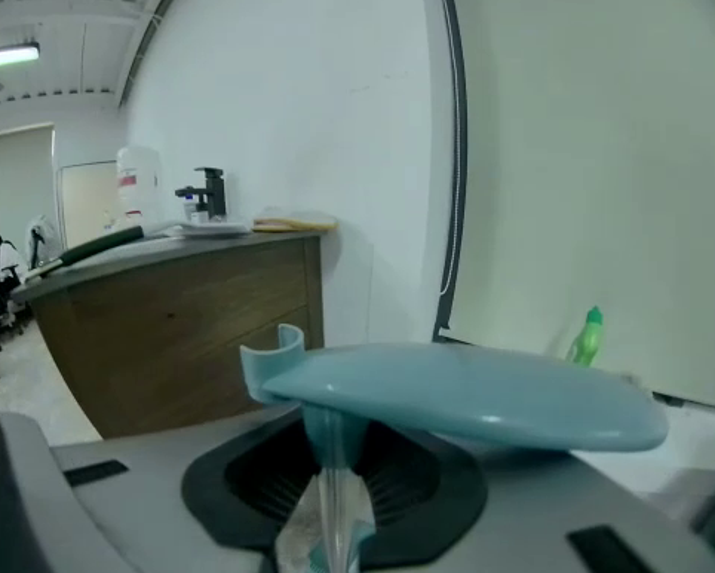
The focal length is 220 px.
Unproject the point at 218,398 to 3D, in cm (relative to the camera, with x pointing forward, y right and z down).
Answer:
(32.3, -23.9, 19.8)

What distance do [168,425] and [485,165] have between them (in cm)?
78.3

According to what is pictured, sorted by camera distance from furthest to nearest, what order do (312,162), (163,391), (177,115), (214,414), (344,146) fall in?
(177,115)
(312,162)
(344,146)
(214,414)
(163,391)

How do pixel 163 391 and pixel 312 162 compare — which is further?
pixel 312 162

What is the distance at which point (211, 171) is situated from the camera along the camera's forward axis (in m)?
0.542

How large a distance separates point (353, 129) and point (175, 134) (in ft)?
3.712

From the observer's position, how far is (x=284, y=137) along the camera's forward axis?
450mm

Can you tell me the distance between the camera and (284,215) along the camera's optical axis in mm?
392

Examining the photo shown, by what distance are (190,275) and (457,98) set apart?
2.082ft

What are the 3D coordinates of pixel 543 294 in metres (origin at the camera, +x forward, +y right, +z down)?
(0.441, 0.430, 0.019)

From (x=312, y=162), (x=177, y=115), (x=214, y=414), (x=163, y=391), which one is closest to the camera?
(x=163, y=391)

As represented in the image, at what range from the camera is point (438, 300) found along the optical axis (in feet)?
1.899

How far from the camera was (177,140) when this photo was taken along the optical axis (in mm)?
794

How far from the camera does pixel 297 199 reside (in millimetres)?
478

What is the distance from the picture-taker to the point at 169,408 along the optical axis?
24.6 centimetres

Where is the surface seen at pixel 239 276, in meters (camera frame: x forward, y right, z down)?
(0.325, -0.186, -0.015)

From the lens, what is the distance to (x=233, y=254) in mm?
307

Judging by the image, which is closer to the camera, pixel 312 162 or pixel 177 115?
pixel 312 162

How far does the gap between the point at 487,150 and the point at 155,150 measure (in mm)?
1774

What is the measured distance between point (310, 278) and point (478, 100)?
55.9 cm

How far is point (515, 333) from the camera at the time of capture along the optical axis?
1.646 ft

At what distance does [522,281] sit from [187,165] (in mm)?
1298

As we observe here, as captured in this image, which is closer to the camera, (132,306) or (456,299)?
(132,306)
